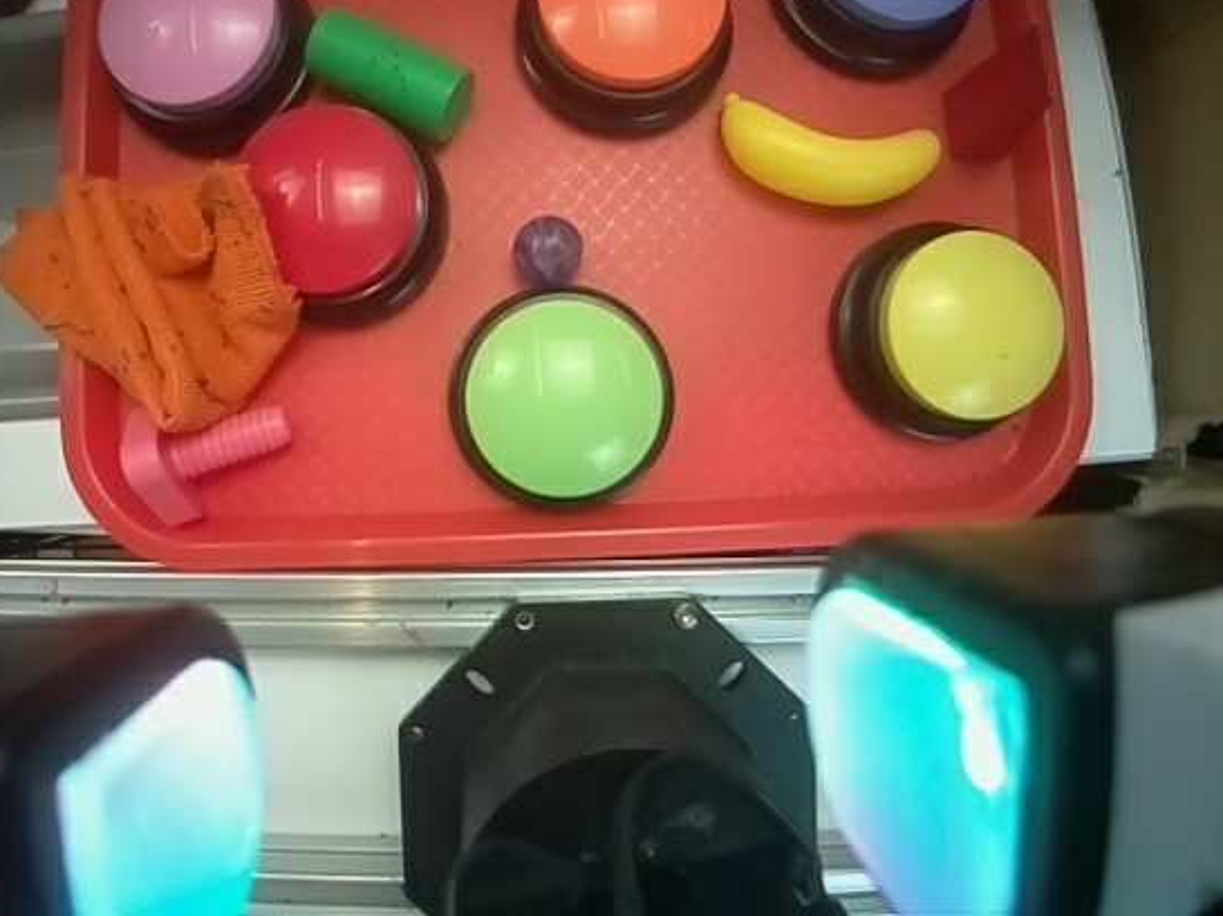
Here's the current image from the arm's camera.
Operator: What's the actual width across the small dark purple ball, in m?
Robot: Around 0.026 m across.
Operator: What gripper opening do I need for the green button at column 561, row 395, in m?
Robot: Around 0.081 m, I'd say.
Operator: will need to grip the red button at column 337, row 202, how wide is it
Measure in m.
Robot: Close to 0.058 m.
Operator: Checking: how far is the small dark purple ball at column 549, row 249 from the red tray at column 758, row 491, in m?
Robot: 0.127 m or so.
